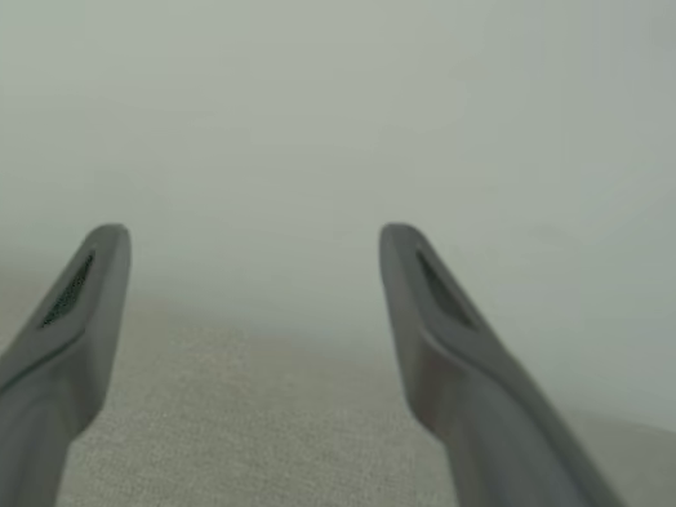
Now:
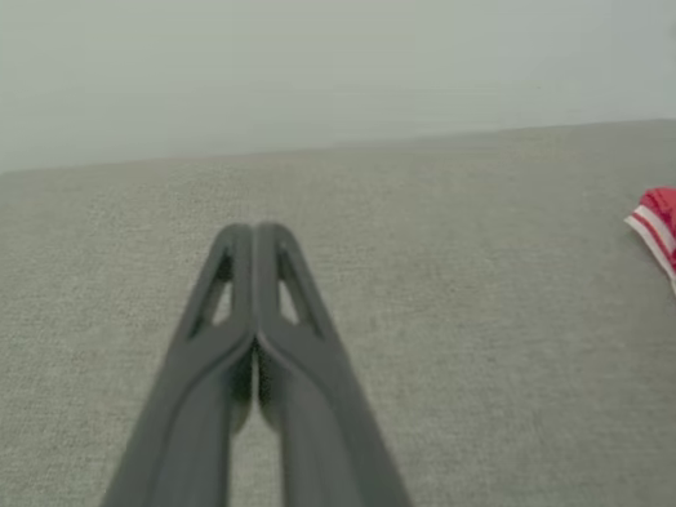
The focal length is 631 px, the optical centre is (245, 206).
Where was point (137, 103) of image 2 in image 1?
[173, 232]
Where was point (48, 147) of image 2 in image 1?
[74, 244]
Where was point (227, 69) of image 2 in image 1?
[271, 229]
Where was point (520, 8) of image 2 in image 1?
[588, 265]
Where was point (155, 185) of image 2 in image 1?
[150, 372]
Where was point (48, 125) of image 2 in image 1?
[80, 224]
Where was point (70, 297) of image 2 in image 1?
out of view
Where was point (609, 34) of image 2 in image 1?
out of view
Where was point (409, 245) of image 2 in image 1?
out of view
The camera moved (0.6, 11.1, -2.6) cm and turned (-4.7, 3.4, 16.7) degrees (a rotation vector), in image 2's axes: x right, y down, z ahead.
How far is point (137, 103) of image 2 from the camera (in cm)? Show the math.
Same point in image 1: (173, 232)
Lens distortion: small
Without the rotation = (173, 232) rotated by (4.7, -3.4, -16.7) degrees = (139, 206)
Shift in y = 206 - 103 = 103 px
Pixels from centre = 206 - 206 = 0 px
Depth = (focal length * move down - pixels from centre * move ahead) / shift = (631 * 11.1 - 0 * (-2.6)) / 103 = (7004.1 - 0) / 103 = 7004.1 / 103 = 68.0 cm
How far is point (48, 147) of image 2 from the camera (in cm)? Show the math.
Same point in image 1: (74, 244)
Lens distortion: small
Without the rotation = (74, 244) rotated by (4.7, -3.4, -16.7) degrees = (46, 247)
Shift in y = 247 - 147 = 100 px
Pixels from centre = 247 - 206 = 41 px
Depth = (focal length * move down - pixels from centre * move ahead) / shift = (631 * 11.1 - 41 * (-2.6)) / 100 = (7004.1 - (-106.6)) / 100 = 7110.7 / 100 = 71.1 cm
